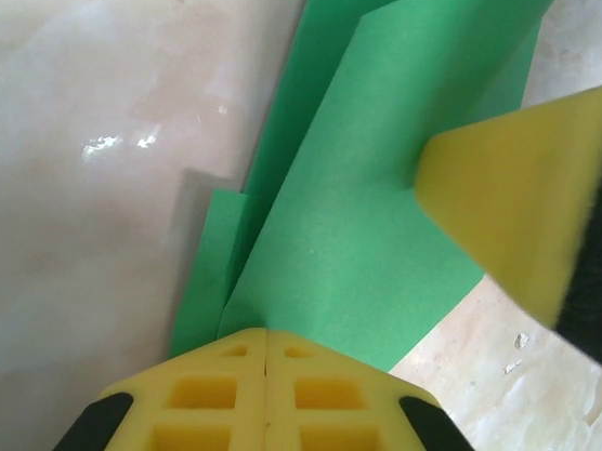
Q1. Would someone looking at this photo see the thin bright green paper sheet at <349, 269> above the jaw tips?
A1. Yes.

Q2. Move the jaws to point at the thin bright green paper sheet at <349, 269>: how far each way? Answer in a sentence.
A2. Translate 1.9 cm right and 1.2 cm up.

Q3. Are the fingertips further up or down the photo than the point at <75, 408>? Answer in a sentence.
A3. In the photo, the fingertips appear further up.

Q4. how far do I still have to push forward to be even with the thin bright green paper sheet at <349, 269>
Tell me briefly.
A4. Around 1.4 cm to go.

